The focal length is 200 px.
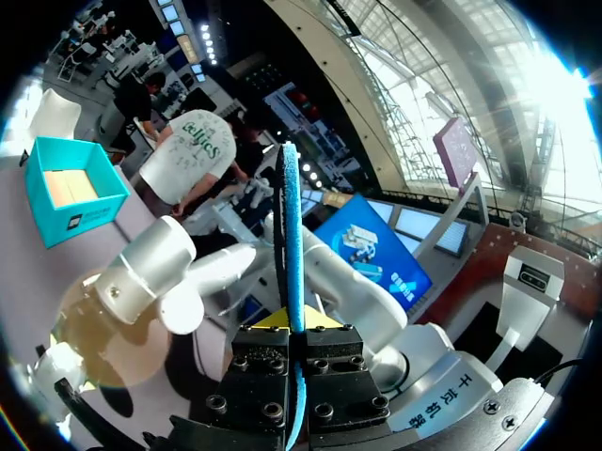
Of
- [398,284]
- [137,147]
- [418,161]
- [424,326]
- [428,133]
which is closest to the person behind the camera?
[424,326]

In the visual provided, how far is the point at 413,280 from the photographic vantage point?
139.8 centimetres

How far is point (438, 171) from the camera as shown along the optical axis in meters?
3.709

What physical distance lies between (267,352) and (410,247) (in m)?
3.172

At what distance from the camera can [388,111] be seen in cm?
401.4

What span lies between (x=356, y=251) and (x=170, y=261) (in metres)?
1.407

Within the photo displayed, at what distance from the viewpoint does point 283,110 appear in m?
4.604

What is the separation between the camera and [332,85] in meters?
3.972

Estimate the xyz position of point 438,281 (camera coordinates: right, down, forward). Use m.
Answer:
(1.750, 0.646, 1.995)

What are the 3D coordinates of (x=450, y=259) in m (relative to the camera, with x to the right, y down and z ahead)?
(2.015, 0.399, 2.086)

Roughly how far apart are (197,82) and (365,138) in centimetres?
473.8

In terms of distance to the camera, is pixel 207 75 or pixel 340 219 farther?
pixel 207 75

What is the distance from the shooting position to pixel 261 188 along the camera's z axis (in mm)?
3224

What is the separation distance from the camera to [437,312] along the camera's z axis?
67.44 inches

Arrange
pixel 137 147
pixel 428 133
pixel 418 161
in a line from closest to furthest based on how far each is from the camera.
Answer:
pixel 137 147, pixel 428 133, pixel 418 161

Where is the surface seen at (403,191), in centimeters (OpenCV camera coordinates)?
(299.2, -111.1, 507.1)

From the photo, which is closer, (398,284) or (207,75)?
(398,284)

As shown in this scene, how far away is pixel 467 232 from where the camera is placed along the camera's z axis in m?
2.068

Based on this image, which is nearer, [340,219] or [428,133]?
[340,219]

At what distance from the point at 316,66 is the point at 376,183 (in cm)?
372.6

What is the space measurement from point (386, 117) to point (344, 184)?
7.396 ft

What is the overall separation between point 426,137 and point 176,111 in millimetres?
6201

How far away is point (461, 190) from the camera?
1680mm
